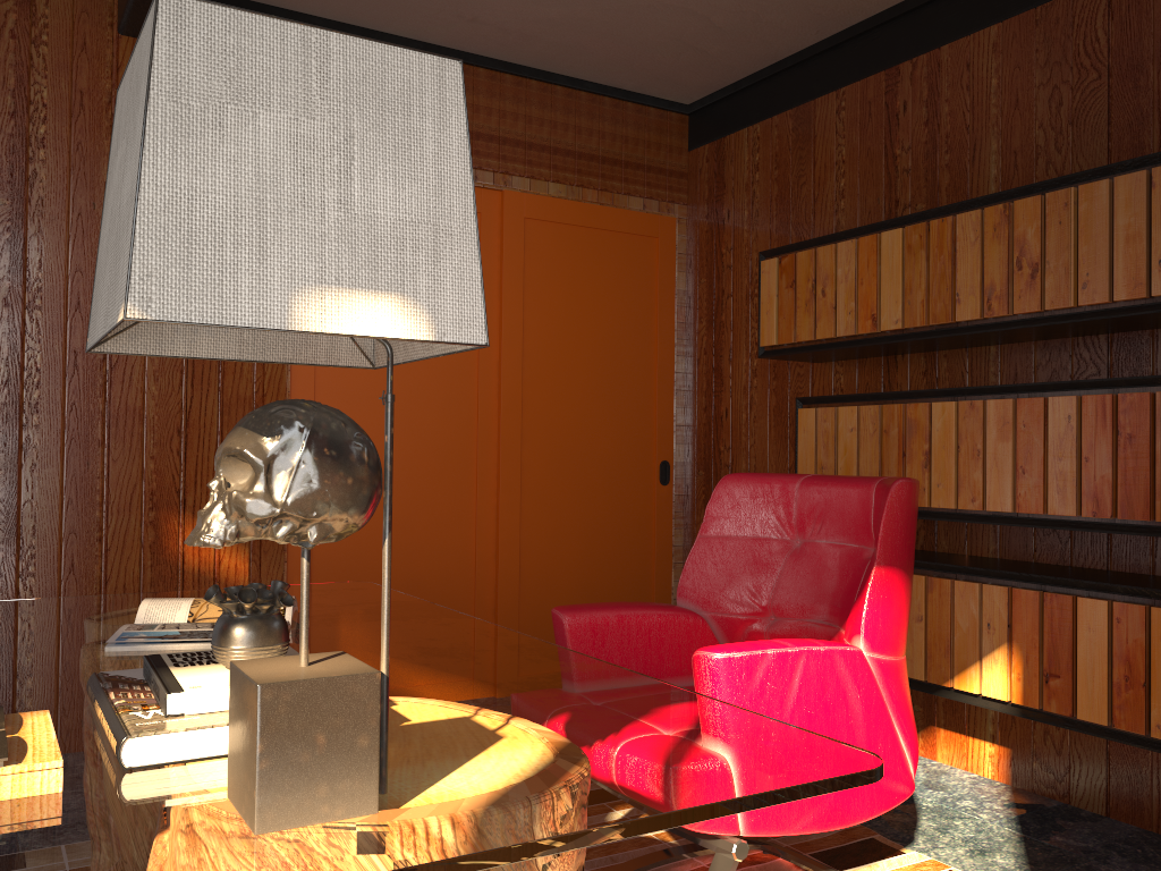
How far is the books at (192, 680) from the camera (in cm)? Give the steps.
Edge pixels: (143, 677), (229, 677)
Physical span ~ 11.5 cm
Span in pixels = 229 - 143 = 86 px
Focal length ~ 1010 px
Distance = focal length * physical span / span in pixels = 1010 * 11.5 / 86 = 135.1 cm
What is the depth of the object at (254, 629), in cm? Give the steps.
Edge pixels: (205, 599), (294, 599)
Physical span ~ 11.9 cm
Span in pixels = 294 - 205 = 89 px
Distance = focal length * physical span / span in pixels = 1010 * 11.9 / 89 = 135.0 cm
